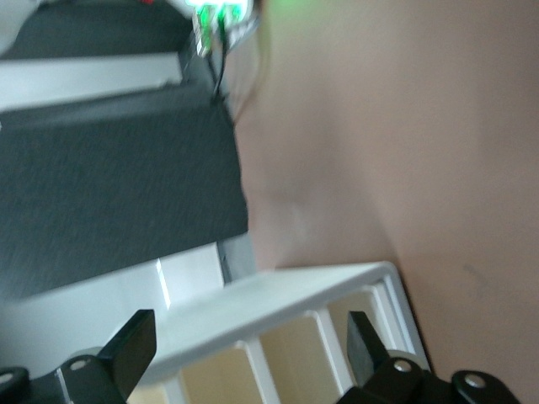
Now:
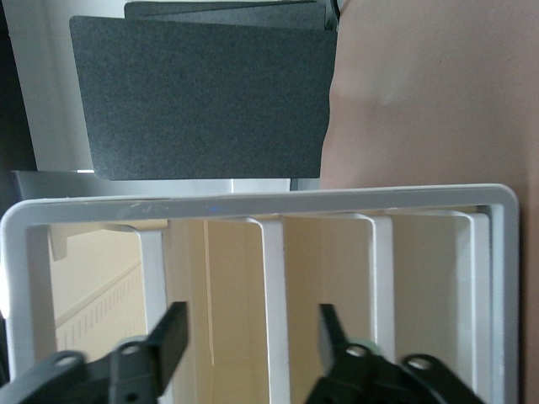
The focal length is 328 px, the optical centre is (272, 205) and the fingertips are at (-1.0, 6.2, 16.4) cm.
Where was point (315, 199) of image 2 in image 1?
[278, 314]
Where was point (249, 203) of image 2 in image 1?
[236, 333]
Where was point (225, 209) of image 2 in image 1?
[220, 344]
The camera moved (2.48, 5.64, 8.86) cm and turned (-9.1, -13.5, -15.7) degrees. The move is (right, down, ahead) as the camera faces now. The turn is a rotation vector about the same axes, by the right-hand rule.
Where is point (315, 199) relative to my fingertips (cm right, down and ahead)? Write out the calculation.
Match in image 1: (278, 314)
Lens distortion: small
Without the rotation = (278, 314) rotated by (9.1, 13.5, 15.7) degrees = (332, 269)
Disparity in y = 269 − 199 = 70 px
Pixels from centre = 269 − 205 = 64 px
Depth = (focal length × move down − pixels from centre × move ahead) / disparity = (328 × 5.64 − 64 × 8.86) / 70 = (1849.92 − 567.04) / 70 = 1282.88 / 70 = 18.3 cm
Right of the camera = (x − centre x) × depth / focal length = (315 − 272) × 18.3 / 328 = 2.4 cm
Down from the camera = (y − centre y) × depth / focal length = (199 − 205) × 18.3 / 328 = -0.3 cm
From the fingertips = (right, down, depth) − fingertips = (2.4, -0.3, 18.3) − (-1.0, 6.2, 16.4) = (3.4, -6.5, 1.9) cm
Between the fingers? no
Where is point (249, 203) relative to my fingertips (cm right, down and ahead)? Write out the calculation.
Match in image 1: (236, 333)
Lens distortion: small
Without the rotation = (236, 333) rotated by (9.1, 13.5, 15.7) degrees = (288, 272)
Disparity in y = 272 − 203 = 69 px
Pixels from centre = 272 − 205 = 67 px
Depth = (focal length × move down − pixels from centre × move ahead) / disparity = (328 × 5.64 − 67 × 8.86) / 69 = (1849.92 − 593.62) / 69 = 1256.3 / 69 = 18.2 cm
Right of the camera = (x − centre x) × depth / focal length = (249 − 272) × 18.2 / 328 = -1.3 cm
Down from the camera = (y − centre y) × depth / focal length = (203 − 205) × 18.2 / 328 = -0.1 cm
From the fingertips = (right, down, depth) − fingertips = (-1.3, -0.1, 18.2) − (-1.0, 6.2, 16.4) = (-0.3, -6.3, 1.8) cm
Between the fingers? no
